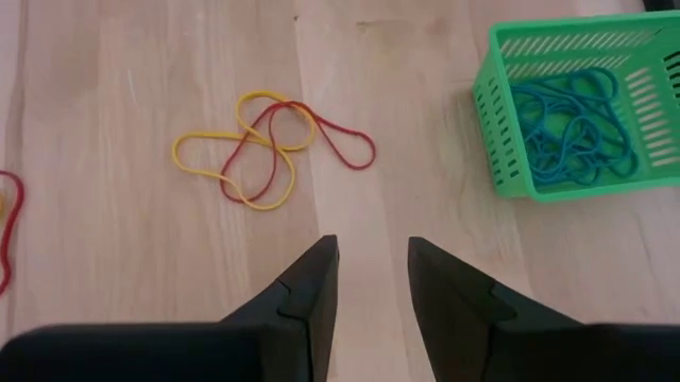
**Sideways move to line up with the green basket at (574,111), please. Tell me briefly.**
Maybe 16.7 cm to the right.

